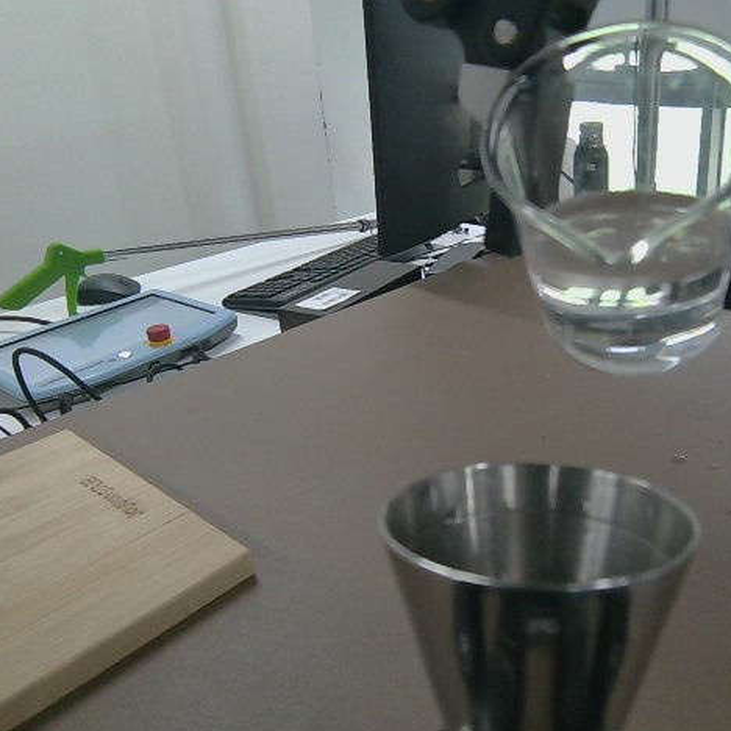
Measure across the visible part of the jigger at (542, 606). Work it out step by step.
Actual span ~ 4.3 cm
Edge pixels: (406, 606), (670, 606)
Apparent span = 670 - 406 = 264 px
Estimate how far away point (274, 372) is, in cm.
67.0
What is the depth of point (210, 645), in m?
0.371
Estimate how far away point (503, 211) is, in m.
0.182
